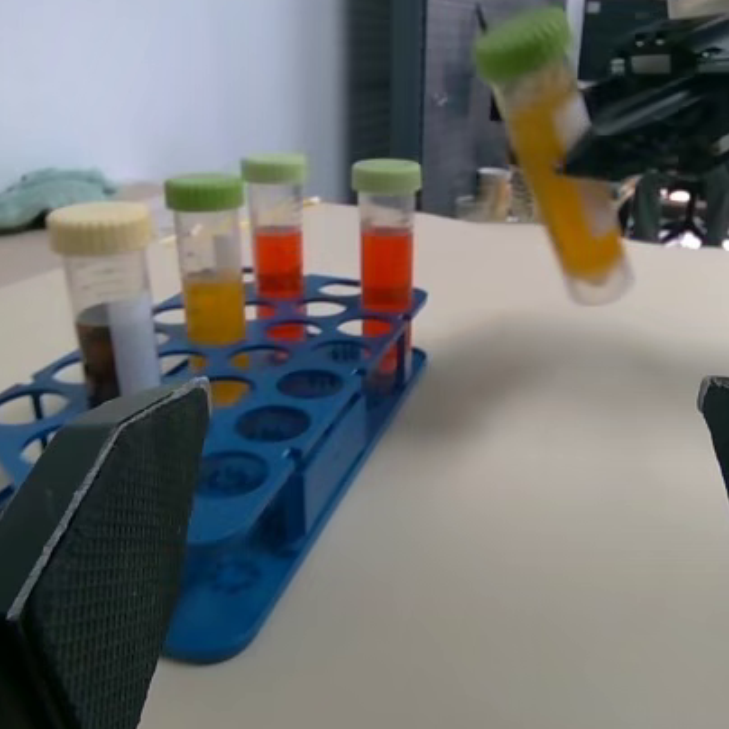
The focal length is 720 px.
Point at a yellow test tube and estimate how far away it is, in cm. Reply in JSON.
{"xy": [520, 56], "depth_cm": 27.8}
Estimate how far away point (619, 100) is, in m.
0.313
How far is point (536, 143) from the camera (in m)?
0.301
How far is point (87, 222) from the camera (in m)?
0.231
